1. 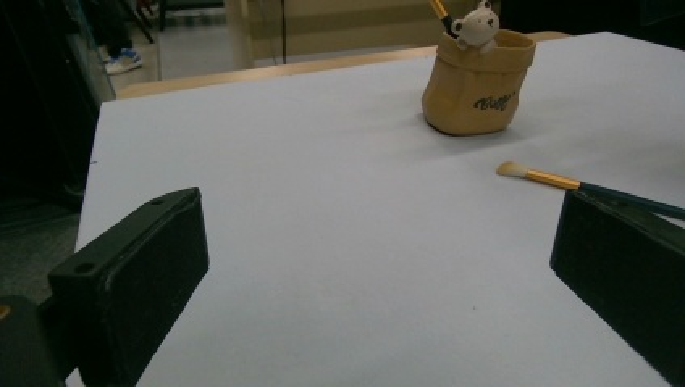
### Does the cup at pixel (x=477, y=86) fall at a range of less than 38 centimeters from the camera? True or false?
True.

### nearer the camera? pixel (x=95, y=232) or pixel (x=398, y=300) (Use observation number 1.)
pixel (x=398, y=300)

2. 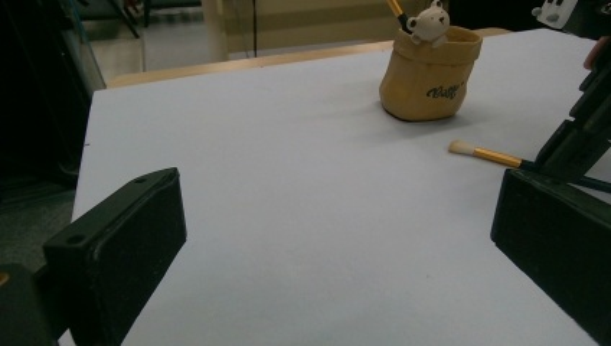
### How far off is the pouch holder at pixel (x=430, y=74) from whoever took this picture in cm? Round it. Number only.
29

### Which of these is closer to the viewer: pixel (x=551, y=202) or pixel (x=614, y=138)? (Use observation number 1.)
pixel (x=551, y=202)

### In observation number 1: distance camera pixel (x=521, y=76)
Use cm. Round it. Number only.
29

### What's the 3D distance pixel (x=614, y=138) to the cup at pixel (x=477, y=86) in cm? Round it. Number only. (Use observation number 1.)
15

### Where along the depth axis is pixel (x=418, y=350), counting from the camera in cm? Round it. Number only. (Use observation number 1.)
16

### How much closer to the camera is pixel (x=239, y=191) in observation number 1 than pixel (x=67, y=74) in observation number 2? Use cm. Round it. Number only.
86

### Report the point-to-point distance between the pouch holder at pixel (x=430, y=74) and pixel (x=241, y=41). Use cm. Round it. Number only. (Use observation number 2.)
139

